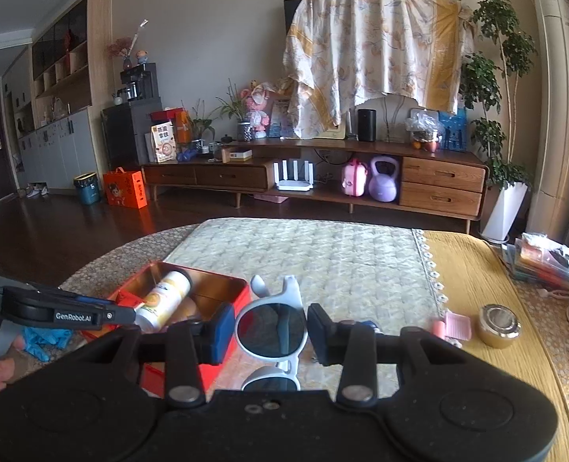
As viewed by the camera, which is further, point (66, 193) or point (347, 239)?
point (66, 193)

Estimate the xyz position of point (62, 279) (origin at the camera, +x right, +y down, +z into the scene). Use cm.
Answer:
(-131.1, 28.0, 135.7)

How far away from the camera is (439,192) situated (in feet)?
4.891

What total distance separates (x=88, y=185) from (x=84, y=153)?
390 millimetres

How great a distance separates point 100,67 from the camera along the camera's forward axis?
2.164 meters

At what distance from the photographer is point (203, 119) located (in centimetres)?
221.6

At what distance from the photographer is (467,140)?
155.6cm

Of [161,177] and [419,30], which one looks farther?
[161,177]

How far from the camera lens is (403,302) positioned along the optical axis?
42.6 centimetres

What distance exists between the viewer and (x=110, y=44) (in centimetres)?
212.2

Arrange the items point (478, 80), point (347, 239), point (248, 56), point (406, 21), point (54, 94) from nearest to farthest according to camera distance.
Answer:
point (347, 239) < point (478, 80) < point (406, 21) < point (248, 56) < point (54, 94)

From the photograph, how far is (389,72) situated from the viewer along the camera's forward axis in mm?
1489

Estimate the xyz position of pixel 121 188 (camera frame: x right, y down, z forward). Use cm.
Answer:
(-139.1, -37.5, 222.8)

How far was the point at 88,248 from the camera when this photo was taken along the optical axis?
1672mm

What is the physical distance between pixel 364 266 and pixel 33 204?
4.121 m

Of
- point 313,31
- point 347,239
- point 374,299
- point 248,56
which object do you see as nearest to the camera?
point 374,299

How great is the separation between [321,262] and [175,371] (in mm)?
490

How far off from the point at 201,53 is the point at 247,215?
4.521 ft

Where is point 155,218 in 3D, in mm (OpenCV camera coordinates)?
(-945, -96, 2014)

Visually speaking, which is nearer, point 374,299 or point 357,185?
point 374,299

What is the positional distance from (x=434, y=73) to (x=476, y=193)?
0.753m

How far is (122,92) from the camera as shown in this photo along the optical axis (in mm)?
2188

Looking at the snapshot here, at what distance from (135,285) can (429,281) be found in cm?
48.8
